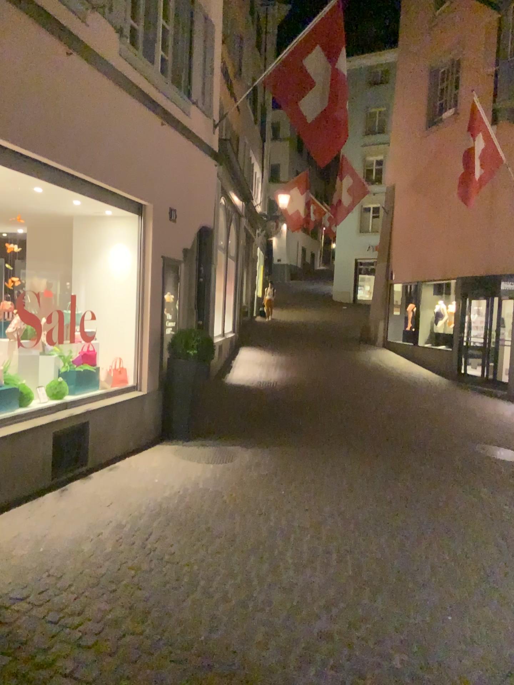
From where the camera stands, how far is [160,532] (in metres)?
4.11

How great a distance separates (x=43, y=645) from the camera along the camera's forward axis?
2.61m

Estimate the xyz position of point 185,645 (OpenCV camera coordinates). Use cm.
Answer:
(-35, 151, 278)

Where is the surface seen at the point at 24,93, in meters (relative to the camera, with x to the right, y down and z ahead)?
(-1.70, -1.77, 4.18)

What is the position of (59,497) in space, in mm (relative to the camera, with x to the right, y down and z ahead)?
(-1541, 1273, 4457)

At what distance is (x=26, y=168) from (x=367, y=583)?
3837 mm

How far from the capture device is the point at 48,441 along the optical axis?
4680 mm

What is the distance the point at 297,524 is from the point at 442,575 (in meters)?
1.13

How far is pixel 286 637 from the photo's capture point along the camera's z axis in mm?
2992

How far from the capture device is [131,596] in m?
3.16

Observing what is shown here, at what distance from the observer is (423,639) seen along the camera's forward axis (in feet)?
10.6

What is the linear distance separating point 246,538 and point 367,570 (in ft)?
2.92

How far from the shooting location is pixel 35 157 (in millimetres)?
4301

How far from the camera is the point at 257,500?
5.00 metres

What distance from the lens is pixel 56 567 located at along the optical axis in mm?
3379
